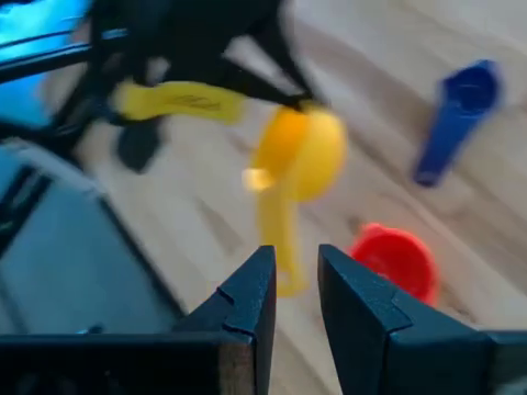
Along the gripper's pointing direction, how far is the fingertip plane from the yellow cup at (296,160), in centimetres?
11.6 cm
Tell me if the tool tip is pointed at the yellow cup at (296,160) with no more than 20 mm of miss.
Yes
